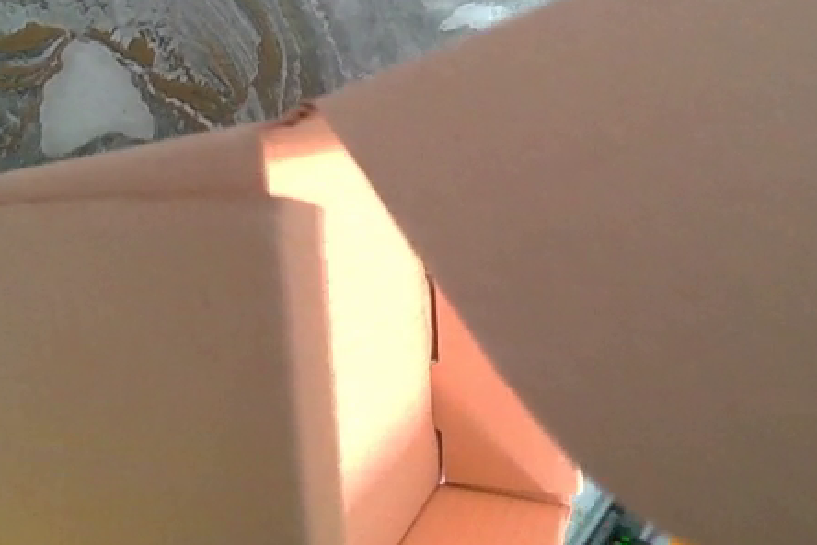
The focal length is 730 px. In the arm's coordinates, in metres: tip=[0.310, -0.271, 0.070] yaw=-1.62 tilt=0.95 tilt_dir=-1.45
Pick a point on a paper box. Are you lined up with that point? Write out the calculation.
Paper box: pixel (243, 457)
Going straight down, the gripper lands at: (86, 382)
Offset right in the picture ≈ -0.030 m (measured in the arm's xy plane; from this camera angle, the point appears right of the landing spot)
Offset up in the picture ≈ 0.029 m (measured in the arm's xy plane; from this camera angle, the point appears below the landing spot)
Picture right, in the arm's axes = (cos(yaw), sin(yaw)) = (cos(-1.62), sin(-1.62)) = (-0.049, -0.999)
Picture up, in the arm's axes = (-sin(yaw), cos(yaw)) = (0.999, -0.049)
Move = offset right × picture right + offset up × picture up = -0.030 × (-0.049, -0.999) + 0.029 × (0.999, -0.049) = (0.030, 0.029) m
Target = tip + move = (0.310, -0.271) + (0.030, 0.029) = (0.340, -0.242) m
Length of the move = √(0.030² + 0.029²) = 0.042 m
Lined up (within 0.02 m)? 0.042 ≥ 0.02, so no
